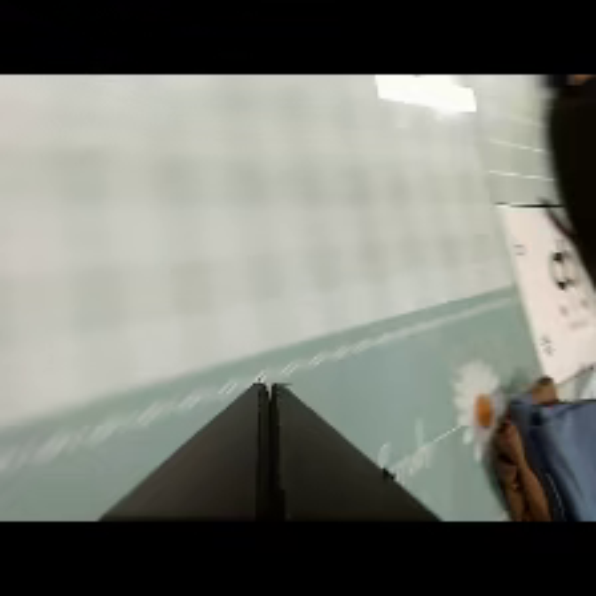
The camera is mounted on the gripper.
Okay, pixel 41,493 versus pixel 152,336: which one's closer to the camera?
(A) pixel 152,336
(B) pixel 41,493
(B)

In this picture, how far from the camera is pixel 381,312?
(A) 54in
(B) 24in
(C) 36in
(B)

the depth at pixel 450,429?
(A) 5in
(B) 26in
(C) 9in
(D) 15in
(B)

For the log: distance between pixel 152,336 and pixel 381,312?
(A) 7in
(B) 10in
(B)

Pixel 408,254 or pixel 22,254: which one is farther away from the camera?
(A) pixel 408,254
(B) pixel 22,254
(A)

If I'm looking through this camera, how far away is pixel 336,246?
(A) 23in
(B) 12in
(C) 43in
(D) 82in
(A)

